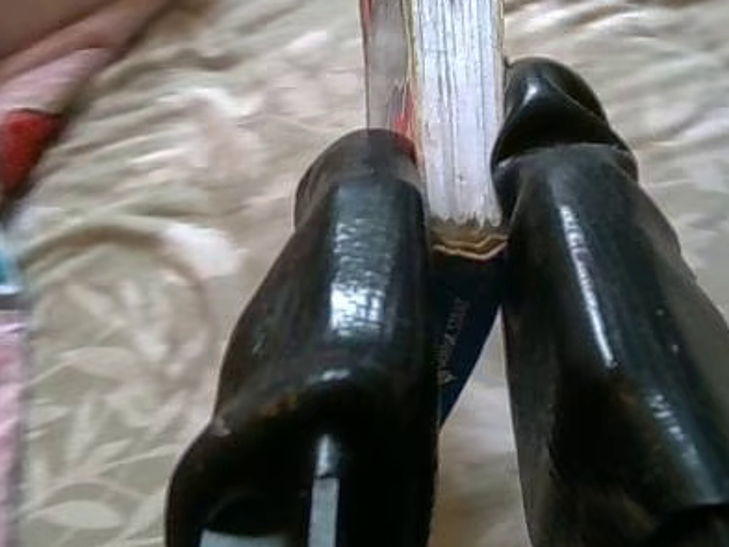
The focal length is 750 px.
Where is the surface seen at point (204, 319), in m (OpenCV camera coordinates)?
(-0.087, 0.025, 0.415)

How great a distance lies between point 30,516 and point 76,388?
6.7 centimetres

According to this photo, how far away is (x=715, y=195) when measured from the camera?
345 mm

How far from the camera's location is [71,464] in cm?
39.7

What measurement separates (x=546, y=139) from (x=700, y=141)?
32.3 centimetres

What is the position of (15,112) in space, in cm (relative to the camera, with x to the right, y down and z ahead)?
(-22.9, -10.7, 50.5)

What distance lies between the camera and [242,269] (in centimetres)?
42.2

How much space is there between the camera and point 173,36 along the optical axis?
53.0 centimetres

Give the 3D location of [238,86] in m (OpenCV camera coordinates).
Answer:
(-0.082, -0.123, 0.489)

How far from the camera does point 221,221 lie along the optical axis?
442mm

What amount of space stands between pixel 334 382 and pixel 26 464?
38.8cm

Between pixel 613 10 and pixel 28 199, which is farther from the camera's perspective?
pixel 28 199

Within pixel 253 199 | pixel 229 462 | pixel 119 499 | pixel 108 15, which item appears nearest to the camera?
pixel 229 462

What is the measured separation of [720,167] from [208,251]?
283 mm

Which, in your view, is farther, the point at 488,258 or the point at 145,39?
the point at 145,39

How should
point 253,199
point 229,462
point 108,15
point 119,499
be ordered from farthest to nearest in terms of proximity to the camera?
1. point 108,15
2. point 253,199
3. point 119,499
4. point 229,462

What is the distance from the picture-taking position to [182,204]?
0.46 meters

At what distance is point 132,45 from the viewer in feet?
1.76

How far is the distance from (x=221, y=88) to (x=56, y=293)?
16.4 cm

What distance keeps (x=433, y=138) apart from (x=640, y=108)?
1.112 ft

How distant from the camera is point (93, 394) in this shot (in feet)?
1.36

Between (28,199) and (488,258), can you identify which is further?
(28,199)

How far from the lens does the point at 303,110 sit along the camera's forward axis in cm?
46.1
